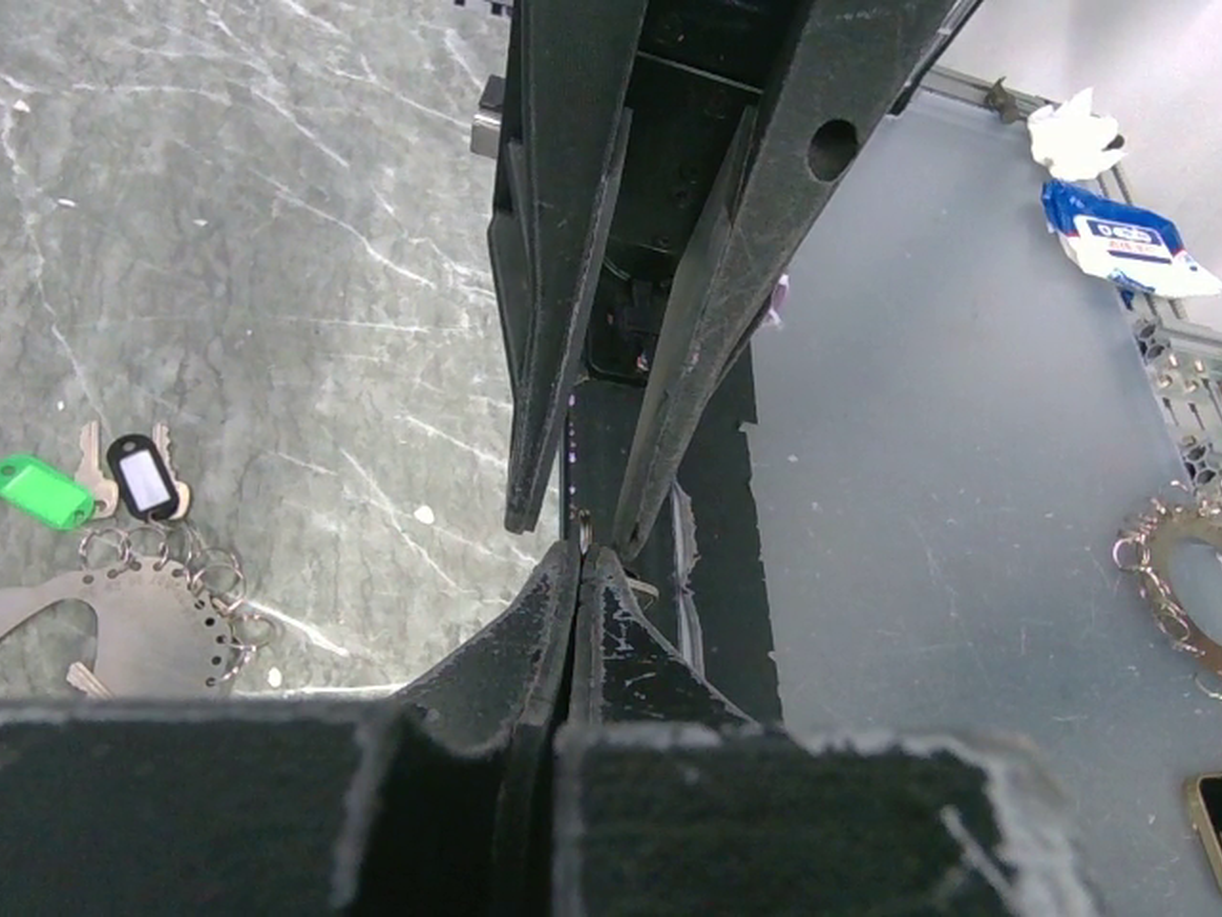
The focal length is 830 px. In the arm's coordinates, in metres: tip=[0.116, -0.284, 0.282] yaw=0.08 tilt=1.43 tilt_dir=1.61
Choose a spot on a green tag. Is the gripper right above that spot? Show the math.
Green tag: at (41, 488)
Where the gripper would land: (435, 790)
Offset right in the image ≈ -0.196 m
Offset up in the image ≈ 0.117 m
Image right, in the arm's axes = (cos(yaw), sin(yaw)) = (cos(0.08), sin(0.08)) = (0.997, 0.080)
Image up, in the arm's axes = (-sin(yaw), cos(yaw)) = (-0.080, 0.997)
Move = offset right × image right + offset up × image up = -0.196 × (0.997, 0.080) + 0.117 × (-0.080, 0.997) = (-0.205, 0.101) m
Target = tip + move = (0.116, -0.284) + (-0.205, 0.101) = (-0.089, -0.183) m
Distance to move = √((-0.205)² + 0.101²) = 0.229 m
Lined up (within 0.02 m)? 0.229 ≥ 0.02, so no
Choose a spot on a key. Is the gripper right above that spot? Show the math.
Key: at (90, 476)
Where the gripper would land: (435, 790)
Offset right in the image ≈ -0.178 m
Offset up in the image ≈ 0.128 m
Image right, in the arm's axes = (cos(yaw), sin(yaw)) = (cos(0.08), sin(0.08)) = (0.997, 0.080)
Image up, in the arm's axes = (-sin(yaw), cos(yaw)) = (-0.080, 0.997)
Move = offset right × image right + offset up × image up = -0.178 × (0.997, 0.080) + 0.128 × (-0.080, 0.997) = (-0.188, 0.113) m
Target = tip + move = (0.116, -0.284) + (-0.188, 0.113) = (-0.072, -0.171) m
Distance to move = √((-0.188)² + 0.113²) = 0.219 m
Lined up (within 0.02 m)? 0.219 ≥ 0.02, so no
